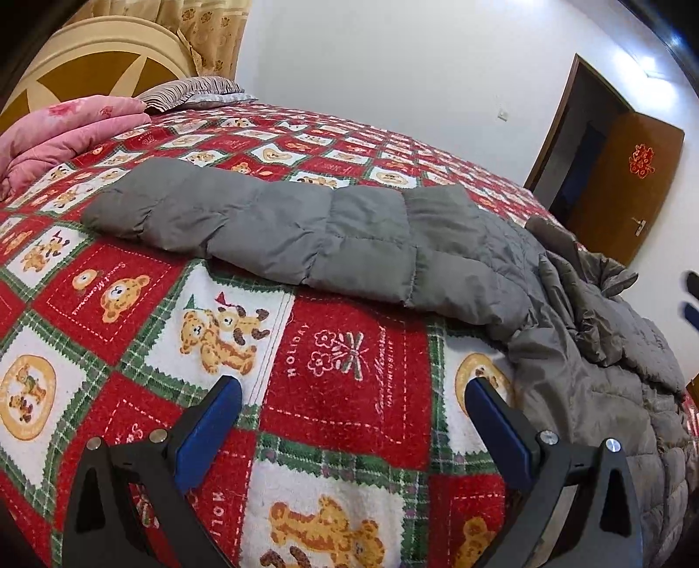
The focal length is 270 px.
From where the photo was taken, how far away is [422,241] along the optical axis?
17.9cm

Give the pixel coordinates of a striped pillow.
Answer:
(192, 90)

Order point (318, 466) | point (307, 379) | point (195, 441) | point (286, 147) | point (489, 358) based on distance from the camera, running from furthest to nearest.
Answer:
point (286, 147) > point (489, 358) > point (307, 379) > point (318, 466) > point (195, 441)

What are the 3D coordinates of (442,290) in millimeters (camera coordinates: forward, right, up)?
(151, 53, 6)

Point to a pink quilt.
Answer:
(66, 131)

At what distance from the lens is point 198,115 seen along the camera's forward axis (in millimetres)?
601

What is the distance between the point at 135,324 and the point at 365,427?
0.415 feet

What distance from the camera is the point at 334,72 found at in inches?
55.51

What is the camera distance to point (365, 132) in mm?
731

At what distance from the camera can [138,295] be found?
0.117 meters

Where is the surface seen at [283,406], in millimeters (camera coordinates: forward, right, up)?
(104, -29, -44)

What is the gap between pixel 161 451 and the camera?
51 millimetres

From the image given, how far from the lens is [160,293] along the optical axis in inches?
4.86

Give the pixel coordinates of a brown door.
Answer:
(629, 184)

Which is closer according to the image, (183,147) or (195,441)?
(195,441)

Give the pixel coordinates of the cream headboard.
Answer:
(88,57)

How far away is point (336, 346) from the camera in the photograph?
13.2 cm

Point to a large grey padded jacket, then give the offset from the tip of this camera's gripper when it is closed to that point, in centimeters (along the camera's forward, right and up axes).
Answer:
(437, 254), offset (4.0, 5.7, 6.6)

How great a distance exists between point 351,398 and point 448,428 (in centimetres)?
5.1

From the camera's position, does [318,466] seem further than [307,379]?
No

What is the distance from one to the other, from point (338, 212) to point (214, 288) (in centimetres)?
10.6

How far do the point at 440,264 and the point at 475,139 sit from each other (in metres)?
2.043
